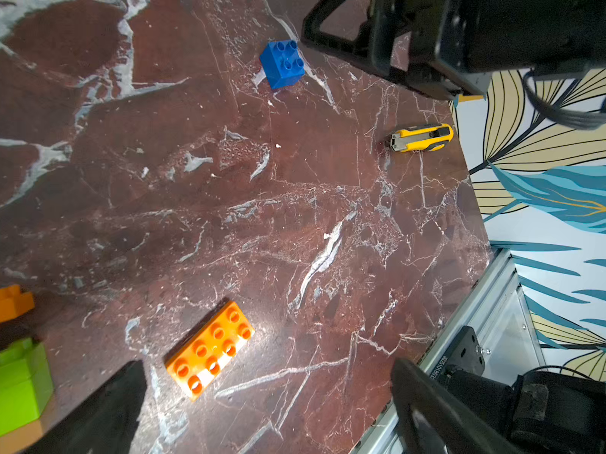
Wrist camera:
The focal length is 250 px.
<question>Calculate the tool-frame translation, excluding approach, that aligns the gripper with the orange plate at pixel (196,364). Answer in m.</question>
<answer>0.051 metres left; 0.080 metres down</answer>
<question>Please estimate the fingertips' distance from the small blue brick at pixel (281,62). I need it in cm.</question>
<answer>~24.4 centimetres</answer>
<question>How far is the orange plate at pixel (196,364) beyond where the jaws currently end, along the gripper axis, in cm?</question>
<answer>~6.0 centimetres</answer>
